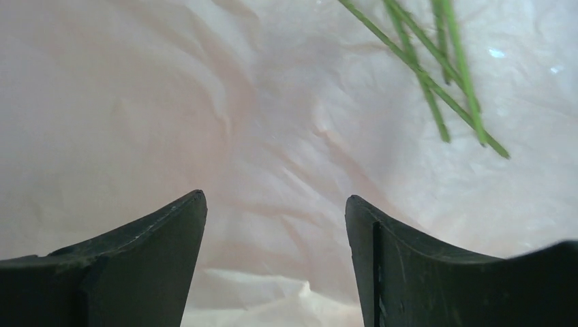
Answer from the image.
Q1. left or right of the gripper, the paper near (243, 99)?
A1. Left

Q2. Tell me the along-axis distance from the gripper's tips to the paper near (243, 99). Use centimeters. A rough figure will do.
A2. 16 centimeters

